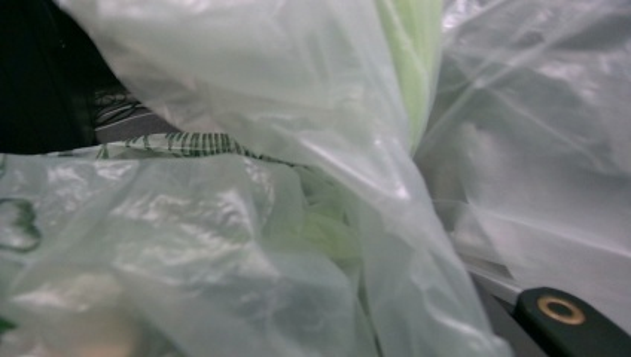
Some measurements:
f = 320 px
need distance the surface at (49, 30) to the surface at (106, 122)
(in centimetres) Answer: approximately 69.1 cm
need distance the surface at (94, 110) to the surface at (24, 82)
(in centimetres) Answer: approximately 63.5 cm
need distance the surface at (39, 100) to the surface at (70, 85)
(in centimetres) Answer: approximately 14.5 cm
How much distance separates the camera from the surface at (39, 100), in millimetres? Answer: approximately 1202 mm
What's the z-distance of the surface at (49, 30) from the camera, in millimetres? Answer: approximately 1093 mm
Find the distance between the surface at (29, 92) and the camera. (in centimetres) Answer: approximately 117.0 cm
